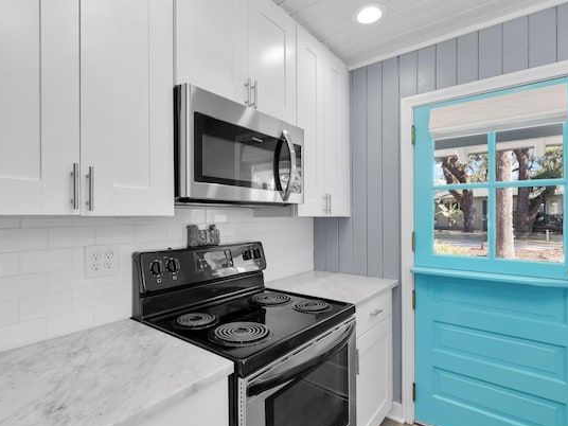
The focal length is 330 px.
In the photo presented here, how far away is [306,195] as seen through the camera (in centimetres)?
191

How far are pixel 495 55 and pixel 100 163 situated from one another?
2119 millimetres

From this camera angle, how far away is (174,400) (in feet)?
2.65

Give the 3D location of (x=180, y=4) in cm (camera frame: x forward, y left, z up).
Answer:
(121, 39, 78)

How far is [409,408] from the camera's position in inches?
84.2

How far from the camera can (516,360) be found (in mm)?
1855

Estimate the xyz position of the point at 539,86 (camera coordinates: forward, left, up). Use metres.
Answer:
(1.81, -1.34, 0.66)

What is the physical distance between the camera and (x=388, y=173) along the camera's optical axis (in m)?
2.27

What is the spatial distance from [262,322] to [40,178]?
94 cm

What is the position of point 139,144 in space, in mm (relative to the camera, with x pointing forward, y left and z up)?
(1081, 490, 230)

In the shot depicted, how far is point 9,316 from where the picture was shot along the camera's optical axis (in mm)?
1035

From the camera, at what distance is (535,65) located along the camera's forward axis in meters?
1.82

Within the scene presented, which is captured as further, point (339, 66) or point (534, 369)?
point (339, 66)

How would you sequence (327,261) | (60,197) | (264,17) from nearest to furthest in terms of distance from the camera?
(60,197) → (264,17) → (327,261)

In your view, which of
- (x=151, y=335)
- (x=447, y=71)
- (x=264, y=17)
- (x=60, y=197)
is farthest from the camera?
(x=447, y=71)

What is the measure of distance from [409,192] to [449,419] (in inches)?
55.4

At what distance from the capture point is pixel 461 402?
6.58 ft

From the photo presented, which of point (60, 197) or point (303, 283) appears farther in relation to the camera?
point (303, 283)

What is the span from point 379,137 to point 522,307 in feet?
4.27

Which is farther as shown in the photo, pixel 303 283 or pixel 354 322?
pixel 303 283

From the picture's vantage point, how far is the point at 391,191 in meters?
2.25

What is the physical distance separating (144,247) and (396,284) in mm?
1605

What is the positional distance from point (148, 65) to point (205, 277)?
95 centimetres
